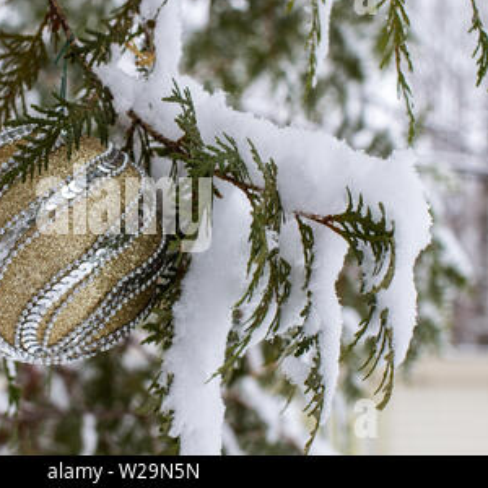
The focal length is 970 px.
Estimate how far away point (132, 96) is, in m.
0.34
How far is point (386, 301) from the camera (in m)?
0.31
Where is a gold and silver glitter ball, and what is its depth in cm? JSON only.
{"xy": [44, 251], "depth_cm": 29.5}
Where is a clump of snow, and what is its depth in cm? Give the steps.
Position in the image: (205, 327)
Opposite edges: (186, 451), (228, 184)
Size in pixels = √((228 − 186)² + (451 − 184)²) = 270 px
Real size ≈ 8.9 cm
Distance = focal length × real size / size in pixels = 970 × 8.9 / 270 = 32.0 cm
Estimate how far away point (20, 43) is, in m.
0.37
